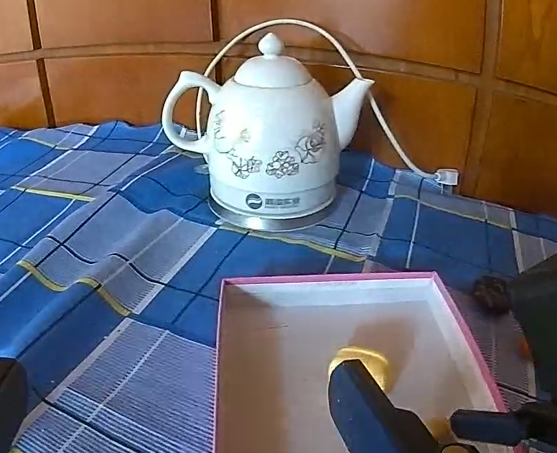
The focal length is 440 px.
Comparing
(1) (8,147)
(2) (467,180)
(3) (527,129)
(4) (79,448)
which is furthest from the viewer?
(1) (8,147)

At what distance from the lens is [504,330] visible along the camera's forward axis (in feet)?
1.184

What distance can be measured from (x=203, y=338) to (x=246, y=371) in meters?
0.050

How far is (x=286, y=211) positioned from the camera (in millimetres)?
475

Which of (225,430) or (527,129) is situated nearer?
(225,430)

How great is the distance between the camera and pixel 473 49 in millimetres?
509

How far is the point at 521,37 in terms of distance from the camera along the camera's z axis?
0.475 metres

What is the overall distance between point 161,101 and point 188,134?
0.251 ft

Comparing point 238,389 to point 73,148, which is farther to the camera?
point 73,148

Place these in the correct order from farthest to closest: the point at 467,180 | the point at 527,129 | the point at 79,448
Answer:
the point at 467,180, the point at 527,129, the point at 79,448

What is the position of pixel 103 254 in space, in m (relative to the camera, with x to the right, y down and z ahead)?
(-0.174, 0.028, 0.418)

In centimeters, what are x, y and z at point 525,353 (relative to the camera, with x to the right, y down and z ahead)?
(22.6, 10.6, 33.9)

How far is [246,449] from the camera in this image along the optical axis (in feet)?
0.824

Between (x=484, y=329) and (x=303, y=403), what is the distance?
0.188 metres

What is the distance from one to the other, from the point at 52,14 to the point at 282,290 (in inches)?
26.40

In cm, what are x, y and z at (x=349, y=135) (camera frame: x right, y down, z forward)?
(8.2, -10.1, 48.6)

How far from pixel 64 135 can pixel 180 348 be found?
56.5cm

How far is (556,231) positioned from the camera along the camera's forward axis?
0.512m

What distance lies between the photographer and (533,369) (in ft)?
1.062

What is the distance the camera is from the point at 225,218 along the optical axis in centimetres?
49.4

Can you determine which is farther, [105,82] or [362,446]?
[105,82]

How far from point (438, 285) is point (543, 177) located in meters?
0.334

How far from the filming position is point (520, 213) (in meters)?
0.549
